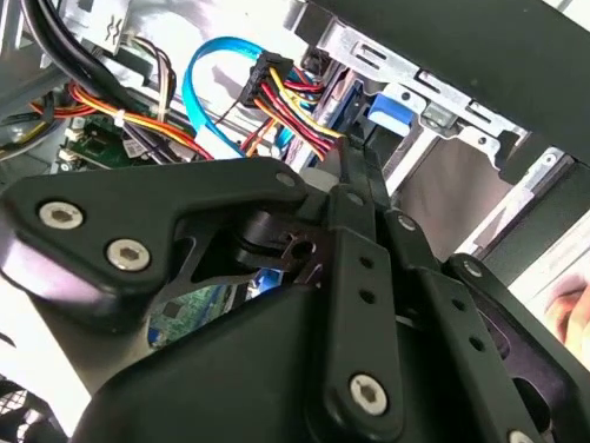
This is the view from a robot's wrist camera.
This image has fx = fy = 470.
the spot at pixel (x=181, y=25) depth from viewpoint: 0.320 m
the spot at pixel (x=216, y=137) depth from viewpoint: 0.165 m
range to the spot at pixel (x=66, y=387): 0.068 m
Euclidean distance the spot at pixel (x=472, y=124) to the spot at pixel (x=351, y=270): 0.113 m
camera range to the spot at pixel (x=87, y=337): 0.071 m
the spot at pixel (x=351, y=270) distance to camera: 0.088 m
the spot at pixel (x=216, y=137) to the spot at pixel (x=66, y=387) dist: 0.110 m
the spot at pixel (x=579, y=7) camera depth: 0.288 m
